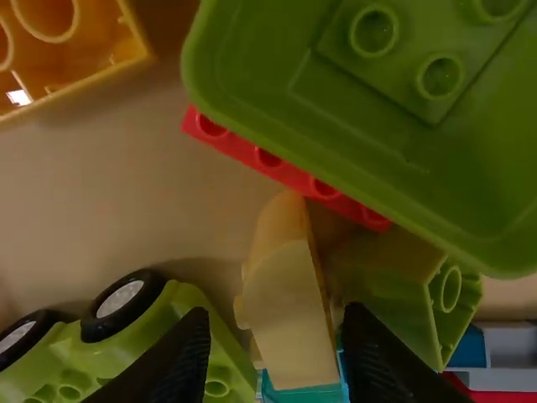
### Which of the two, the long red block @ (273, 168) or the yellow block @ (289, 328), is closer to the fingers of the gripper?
The yellow block

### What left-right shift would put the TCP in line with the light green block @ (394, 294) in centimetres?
Right: 3.0 cm

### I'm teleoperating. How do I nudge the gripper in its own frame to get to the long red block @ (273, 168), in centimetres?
Left: 0.1 cm, up: 4.5 cm, forward: 0.8 cm

